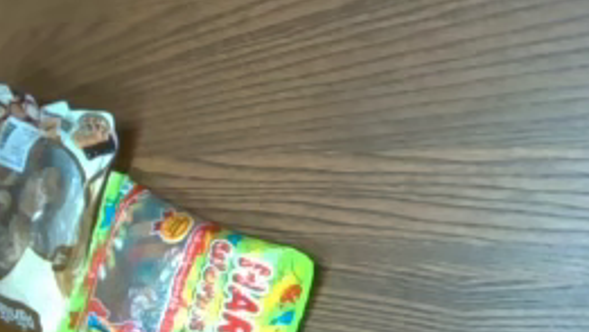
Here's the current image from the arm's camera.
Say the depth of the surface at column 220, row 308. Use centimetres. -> 48.1 cm.
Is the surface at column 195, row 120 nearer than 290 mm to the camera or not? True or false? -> False.
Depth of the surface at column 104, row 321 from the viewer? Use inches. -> 20.2 in.
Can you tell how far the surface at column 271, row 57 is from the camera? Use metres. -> 0.511 m.
